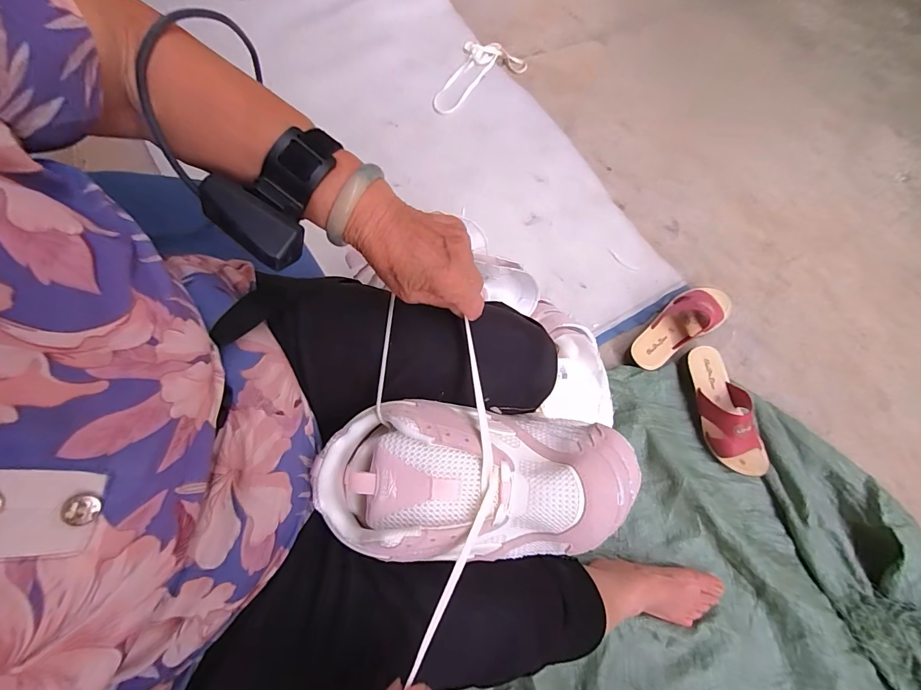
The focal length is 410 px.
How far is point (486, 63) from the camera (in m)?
0.919
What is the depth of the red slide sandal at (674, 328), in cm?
74.5
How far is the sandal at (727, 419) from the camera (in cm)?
69.7
